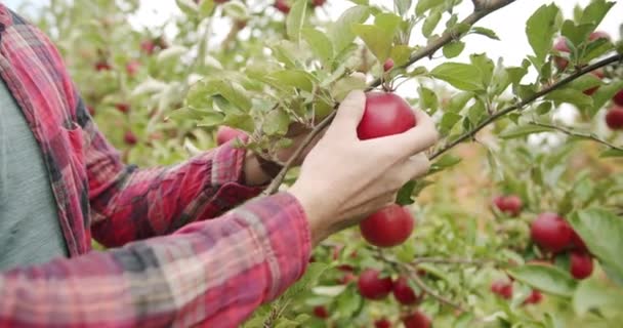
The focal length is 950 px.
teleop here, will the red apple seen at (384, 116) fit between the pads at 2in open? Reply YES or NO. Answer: NO
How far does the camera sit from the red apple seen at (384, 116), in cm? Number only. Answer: 123.4
